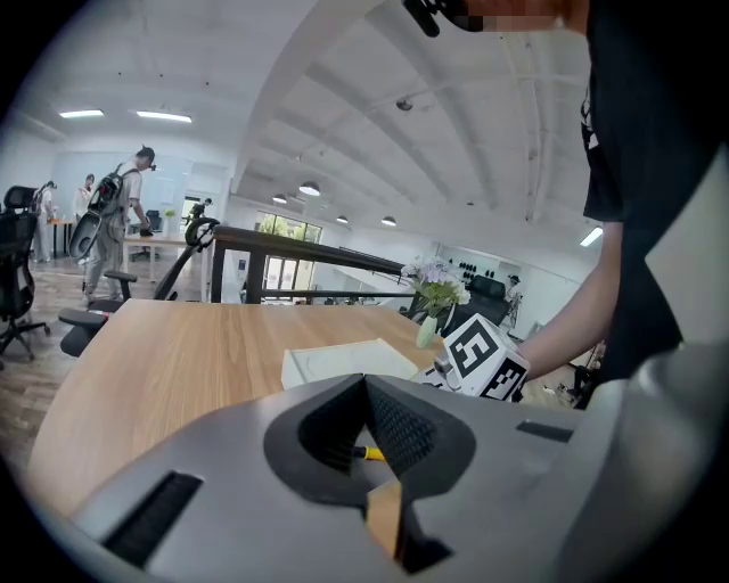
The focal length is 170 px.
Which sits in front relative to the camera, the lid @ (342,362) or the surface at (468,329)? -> the surface at (468,329)
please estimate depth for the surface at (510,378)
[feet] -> 0.4 ft
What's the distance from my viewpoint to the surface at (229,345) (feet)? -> 1.1 ft
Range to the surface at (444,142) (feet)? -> 8.3 ft
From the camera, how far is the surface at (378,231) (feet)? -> 21.0 ft
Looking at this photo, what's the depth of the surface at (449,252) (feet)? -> 17.8 ft
